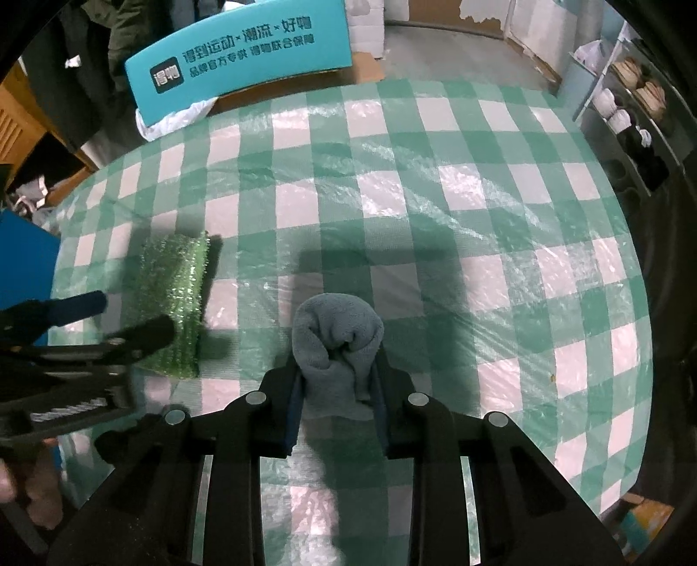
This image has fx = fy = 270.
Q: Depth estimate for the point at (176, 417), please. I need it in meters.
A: About 0.06 m
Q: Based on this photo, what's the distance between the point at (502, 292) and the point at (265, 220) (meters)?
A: About 0.17 m
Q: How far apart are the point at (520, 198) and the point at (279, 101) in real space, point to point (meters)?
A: About 0.20 m
